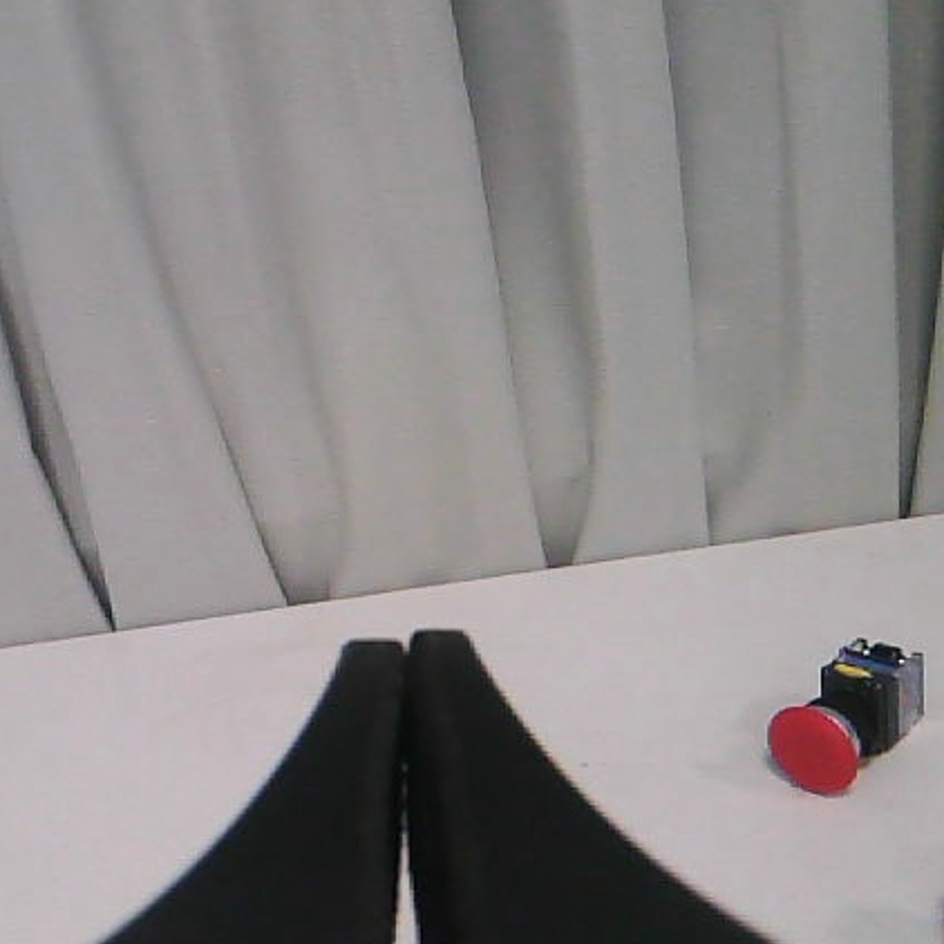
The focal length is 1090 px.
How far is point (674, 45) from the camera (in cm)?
60.4
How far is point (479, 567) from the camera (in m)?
0.73
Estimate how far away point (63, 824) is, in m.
0.55
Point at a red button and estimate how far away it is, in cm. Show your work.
Position in the image: (813, 741)
Endpoints: (770, 749), (857, 749)
Size in pixels = 857 - 770 = 87 px
Physical size ~ 3.9 cm
Distance from the camera = focal length * physical size / size in pixels = 1090 * 3.9 / 87 = 48.9 cm
